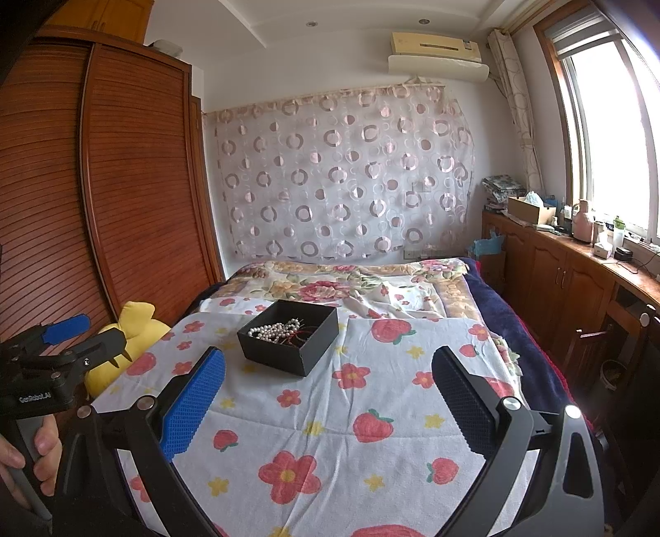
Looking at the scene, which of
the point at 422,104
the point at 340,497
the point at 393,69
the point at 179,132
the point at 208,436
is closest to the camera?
the point at 340,497

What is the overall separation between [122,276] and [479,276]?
1.703 m

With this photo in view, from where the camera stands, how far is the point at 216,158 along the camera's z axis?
79.93 inches

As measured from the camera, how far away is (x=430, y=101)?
1615mm

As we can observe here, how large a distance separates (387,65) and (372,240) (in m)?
1.609

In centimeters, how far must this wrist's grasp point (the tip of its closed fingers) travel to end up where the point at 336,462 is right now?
19.1

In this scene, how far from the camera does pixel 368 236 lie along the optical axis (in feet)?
7.101

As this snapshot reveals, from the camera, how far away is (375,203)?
205.1 centimetres

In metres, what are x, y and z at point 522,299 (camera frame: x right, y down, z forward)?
(1.314, 0.138, 1.353)

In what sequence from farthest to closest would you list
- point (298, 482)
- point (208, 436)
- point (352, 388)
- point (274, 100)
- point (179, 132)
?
1. point (274, 100)
2. point (179, 132)
3. point (352, 388)
4. point (208, 436)
5. point (298, 482)

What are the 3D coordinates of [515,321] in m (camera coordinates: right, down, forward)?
(0.732, 0.168, 0.793)

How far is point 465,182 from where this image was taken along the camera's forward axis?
5.994ft

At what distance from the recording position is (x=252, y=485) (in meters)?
0.198

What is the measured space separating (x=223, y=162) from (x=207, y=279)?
4.232ft

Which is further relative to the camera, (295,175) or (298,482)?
(295,175)

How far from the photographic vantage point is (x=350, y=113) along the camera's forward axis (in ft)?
5.818

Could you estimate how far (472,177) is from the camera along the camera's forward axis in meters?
1.809

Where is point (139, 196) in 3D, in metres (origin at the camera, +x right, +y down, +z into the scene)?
(-0.821, -0.360, 0.830)

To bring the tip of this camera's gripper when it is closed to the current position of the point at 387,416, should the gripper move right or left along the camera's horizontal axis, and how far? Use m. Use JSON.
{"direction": "right", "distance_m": 0.073}

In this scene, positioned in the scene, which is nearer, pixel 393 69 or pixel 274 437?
pixel 274 437

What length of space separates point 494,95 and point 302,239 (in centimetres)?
231.9

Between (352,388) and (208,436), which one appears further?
(352,388)

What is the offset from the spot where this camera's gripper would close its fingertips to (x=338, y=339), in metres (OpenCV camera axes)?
(0.016, 0.071, 0.319)

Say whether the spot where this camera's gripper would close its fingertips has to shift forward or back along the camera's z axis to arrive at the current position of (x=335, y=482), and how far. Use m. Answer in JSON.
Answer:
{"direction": "forward", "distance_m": 0.072}

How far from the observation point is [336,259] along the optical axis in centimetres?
228.0

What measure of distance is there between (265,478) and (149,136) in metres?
1.310

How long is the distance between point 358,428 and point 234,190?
2.308m
